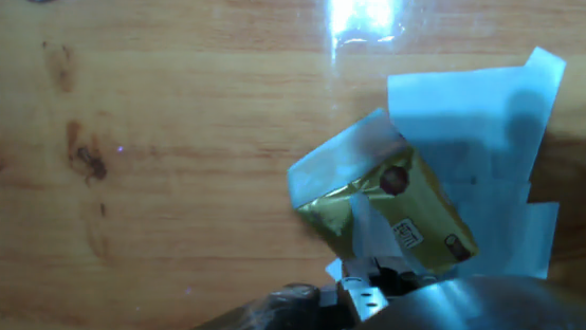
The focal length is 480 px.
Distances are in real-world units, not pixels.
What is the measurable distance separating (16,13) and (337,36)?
28.3 centimetres

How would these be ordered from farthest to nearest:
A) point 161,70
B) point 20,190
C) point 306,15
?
point 20,190, point 161,70, point 306,15

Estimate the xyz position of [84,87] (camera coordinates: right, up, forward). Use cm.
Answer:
(-18.6, 6.9, 42.6)

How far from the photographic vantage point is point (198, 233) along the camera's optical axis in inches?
17.40

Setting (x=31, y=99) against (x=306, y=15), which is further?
(x=31, y=99)

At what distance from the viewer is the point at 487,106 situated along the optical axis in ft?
1.230

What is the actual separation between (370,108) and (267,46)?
99 millimetres

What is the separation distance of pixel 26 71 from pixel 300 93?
249mm

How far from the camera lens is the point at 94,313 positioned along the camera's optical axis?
1.575ft

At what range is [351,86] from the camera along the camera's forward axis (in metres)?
0.390

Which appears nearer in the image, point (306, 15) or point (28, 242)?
point (306, 15)

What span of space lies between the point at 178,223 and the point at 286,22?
20.5cm

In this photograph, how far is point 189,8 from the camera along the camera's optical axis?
1.301 feet

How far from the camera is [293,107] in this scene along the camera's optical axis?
1.317 ft

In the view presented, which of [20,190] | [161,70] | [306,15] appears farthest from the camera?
[20,190]

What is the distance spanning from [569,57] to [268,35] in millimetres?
231

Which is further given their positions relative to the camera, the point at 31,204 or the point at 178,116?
the point at 31,204

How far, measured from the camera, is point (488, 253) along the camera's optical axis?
0.391 metres

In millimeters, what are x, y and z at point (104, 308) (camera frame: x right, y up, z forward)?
(-187, -142, 477)

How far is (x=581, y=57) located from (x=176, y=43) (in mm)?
318

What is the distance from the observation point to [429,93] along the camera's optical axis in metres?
0.380

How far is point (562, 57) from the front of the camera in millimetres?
361

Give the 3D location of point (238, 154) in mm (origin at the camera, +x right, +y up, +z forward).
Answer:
(-48, 9, 419)
